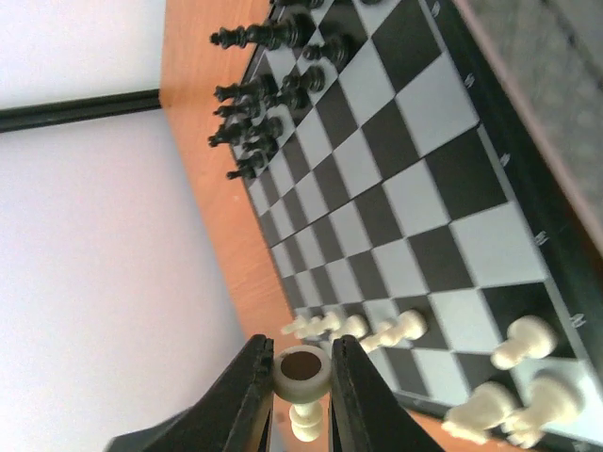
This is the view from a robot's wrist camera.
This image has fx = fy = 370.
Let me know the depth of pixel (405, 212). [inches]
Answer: Somewhere near 7.5in.
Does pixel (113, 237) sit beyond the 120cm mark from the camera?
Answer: No.
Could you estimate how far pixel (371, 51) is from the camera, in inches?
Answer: 7.0in or so.
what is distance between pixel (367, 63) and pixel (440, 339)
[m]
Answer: approx 0.147m
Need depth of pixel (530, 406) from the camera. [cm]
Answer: Somewhere near 13.9cm.
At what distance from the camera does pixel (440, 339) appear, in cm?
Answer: It's about 19.4cm away.
